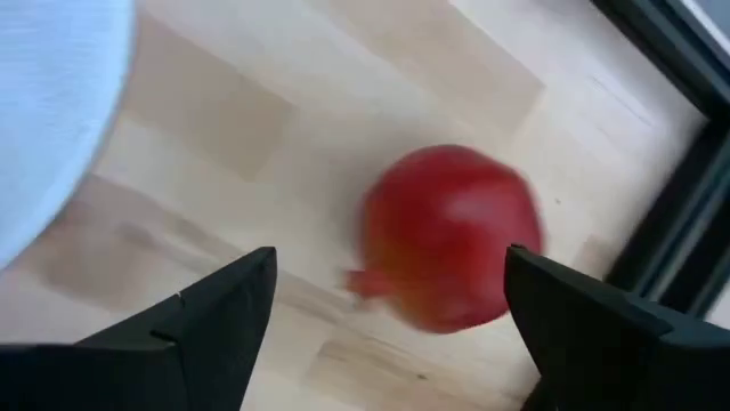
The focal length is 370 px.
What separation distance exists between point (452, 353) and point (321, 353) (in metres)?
0.082

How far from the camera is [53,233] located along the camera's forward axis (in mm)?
169

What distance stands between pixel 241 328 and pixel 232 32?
14.3cm

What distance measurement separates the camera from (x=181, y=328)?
6.2 cm

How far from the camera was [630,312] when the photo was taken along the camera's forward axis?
2.60 inches

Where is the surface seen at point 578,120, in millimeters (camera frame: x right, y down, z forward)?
(130, -50, 222)

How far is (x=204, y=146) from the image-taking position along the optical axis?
17.7 centimetres

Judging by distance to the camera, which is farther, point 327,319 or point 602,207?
point 602,207

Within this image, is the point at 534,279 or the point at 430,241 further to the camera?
the point at 430,241

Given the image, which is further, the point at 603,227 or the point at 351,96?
the point at 603,227

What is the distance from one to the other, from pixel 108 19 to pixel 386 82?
0.125 metres

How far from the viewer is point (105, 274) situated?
17.7cm

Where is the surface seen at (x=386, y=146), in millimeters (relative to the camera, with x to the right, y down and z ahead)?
(13, -30, 198)

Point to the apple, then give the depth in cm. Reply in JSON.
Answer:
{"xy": [451, 233], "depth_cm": 16.0}

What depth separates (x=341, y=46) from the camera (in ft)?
0.602

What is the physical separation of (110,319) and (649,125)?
0.330m

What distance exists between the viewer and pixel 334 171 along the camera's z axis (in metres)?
0.194

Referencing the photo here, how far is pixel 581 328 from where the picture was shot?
7.3 cm
